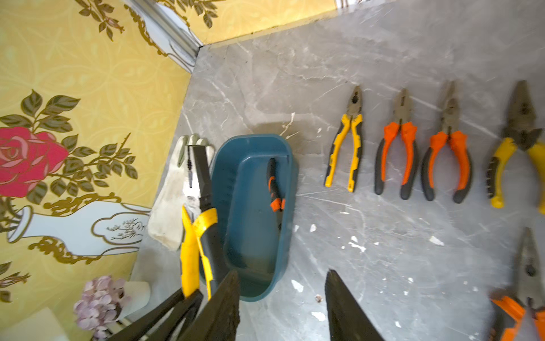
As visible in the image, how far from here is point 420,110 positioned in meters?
0.301

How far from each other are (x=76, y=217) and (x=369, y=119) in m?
0.662

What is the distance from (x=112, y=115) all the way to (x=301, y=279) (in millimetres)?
570

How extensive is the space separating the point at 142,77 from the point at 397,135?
64.3 centimetres

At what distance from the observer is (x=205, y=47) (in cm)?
61.2

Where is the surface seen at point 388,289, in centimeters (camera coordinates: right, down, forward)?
(15.0, 15.0, 26.2)

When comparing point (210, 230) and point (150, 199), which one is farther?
point (150, 199)

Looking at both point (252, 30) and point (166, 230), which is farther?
point (252, 30)

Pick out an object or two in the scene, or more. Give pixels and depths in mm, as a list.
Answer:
- box (250,210): 380 mm
- counter (383,251): 275 mm

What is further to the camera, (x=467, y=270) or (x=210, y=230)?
(x=467, y=270)

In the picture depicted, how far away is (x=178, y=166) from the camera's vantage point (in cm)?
49.9

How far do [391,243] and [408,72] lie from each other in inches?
10.41

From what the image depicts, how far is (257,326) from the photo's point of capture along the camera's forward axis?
1.053 feet

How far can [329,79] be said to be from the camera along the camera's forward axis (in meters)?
0.385

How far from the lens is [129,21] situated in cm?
50.1

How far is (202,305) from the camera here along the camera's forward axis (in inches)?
10.72

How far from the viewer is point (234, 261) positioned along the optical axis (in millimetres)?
365

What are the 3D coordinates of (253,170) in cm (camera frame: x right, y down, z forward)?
(-5.2, -0.3, 40.1)
